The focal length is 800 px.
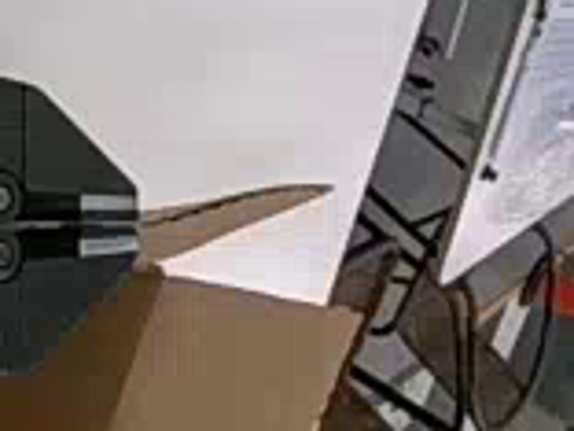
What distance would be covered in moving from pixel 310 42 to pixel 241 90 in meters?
0.055

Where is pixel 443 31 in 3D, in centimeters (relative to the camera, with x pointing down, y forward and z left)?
(-55.6, 236.3, -47.1)

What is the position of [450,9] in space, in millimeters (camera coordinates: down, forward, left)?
(-614, 2326, -486)

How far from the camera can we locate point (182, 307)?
26.2 cm

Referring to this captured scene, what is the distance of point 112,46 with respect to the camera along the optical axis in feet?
1.211

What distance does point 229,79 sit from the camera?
432mm

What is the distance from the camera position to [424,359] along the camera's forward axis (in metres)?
2.030

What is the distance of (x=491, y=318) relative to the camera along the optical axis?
457.8 cm

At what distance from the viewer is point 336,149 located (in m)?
0.541

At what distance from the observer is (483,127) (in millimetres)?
1038

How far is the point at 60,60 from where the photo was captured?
0.355m

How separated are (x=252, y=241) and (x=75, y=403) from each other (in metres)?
0.263

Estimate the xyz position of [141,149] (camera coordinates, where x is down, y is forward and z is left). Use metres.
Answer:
(-0.032, 0.411, 0.068)

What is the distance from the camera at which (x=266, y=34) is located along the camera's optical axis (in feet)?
1.437

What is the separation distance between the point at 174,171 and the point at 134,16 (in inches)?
3.66

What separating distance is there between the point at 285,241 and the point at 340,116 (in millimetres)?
92
